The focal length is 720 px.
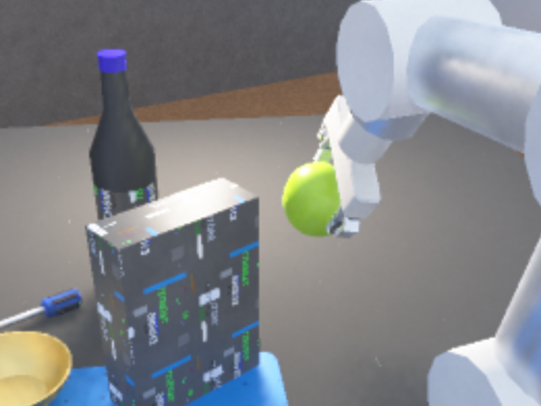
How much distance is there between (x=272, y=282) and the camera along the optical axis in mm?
943

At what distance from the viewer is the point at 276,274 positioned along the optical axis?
0.961 m

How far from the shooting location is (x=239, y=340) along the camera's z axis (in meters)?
0.752

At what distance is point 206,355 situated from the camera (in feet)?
2.380

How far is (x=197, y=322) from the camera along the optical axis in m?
0.700

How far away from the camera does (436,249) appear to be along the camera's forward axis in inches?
40.21

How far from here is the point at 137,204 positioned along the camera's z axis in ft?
2.796

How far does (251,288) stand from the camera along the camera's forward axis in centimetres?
73.6
